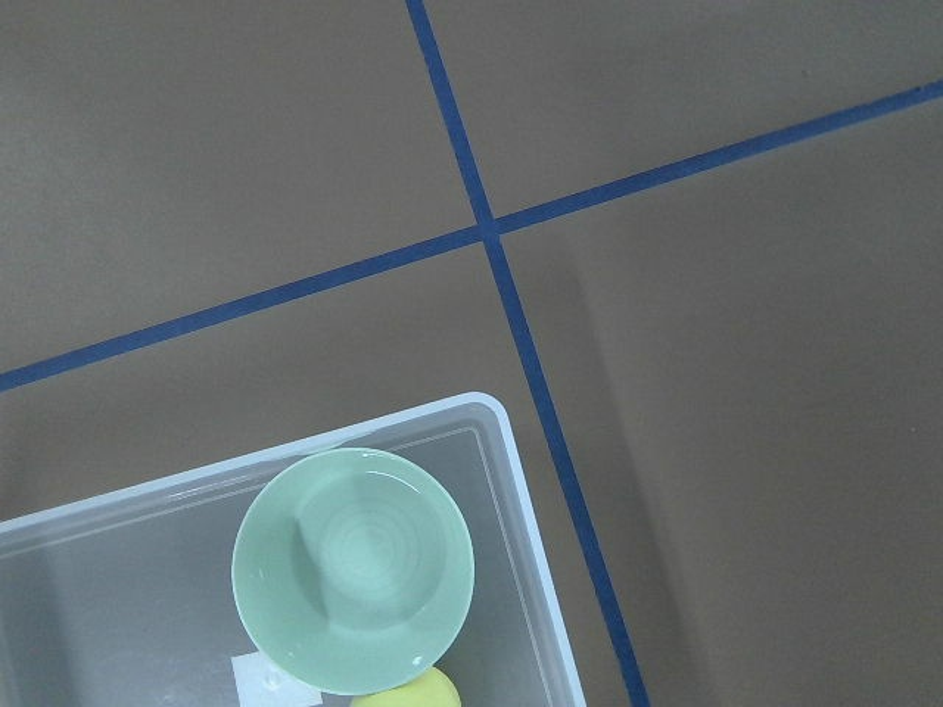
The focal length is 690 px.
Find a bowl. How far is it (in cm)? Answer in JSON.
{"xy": [355, 560], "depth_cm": 37.8}
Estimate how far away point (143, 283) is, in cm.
39.8
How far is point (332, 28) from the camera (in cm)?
40.8
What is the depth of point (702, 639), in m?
0.378
